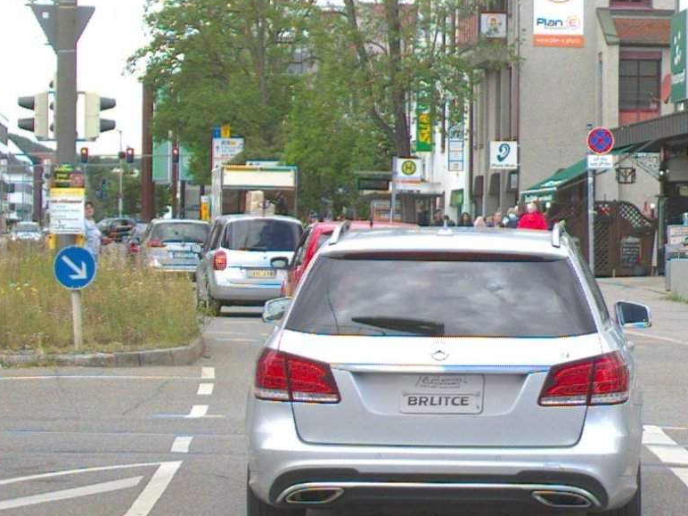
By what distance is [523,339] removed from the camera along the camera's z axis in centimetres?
1291

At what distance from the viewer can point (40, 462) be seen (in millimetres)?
19426

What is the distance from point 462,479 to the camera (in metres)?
12.9

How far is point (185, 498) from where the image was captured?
55.2ft

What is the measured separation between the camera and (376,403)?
13.0 meters

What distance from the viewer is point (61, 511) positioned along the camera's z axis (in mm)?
16247

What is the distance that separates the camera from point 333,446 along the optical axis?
512 inches

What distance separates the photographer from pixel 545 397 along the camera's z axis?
1290cm

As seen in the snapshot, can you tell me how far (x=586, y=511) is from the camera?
12.9 meters
